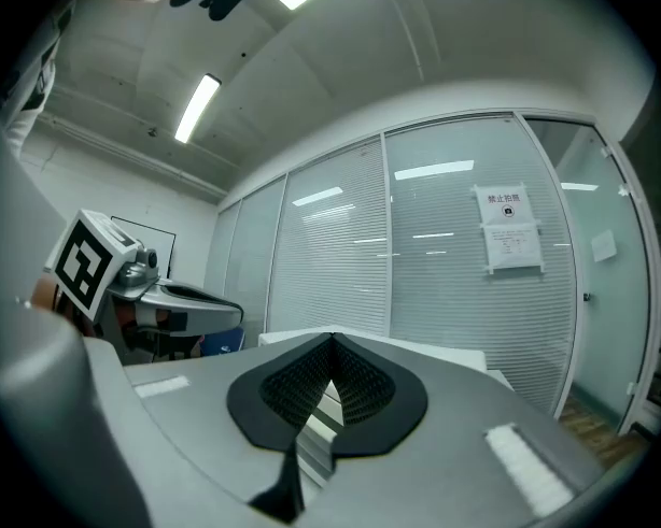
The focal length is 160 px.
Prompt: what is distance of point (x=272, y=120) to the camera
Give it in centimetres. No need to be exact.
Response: 196 cm

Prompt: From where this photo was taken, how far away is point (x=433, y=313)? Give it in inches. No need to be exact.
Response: 29 in

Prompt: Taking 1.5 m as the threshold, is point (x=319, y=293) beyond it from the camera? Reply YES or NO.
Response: NO

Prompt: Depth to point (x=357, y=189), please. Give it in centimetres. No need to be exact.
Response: 111 cm

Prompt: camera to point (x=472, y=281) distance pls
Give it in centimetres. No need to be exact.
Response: 64 cm

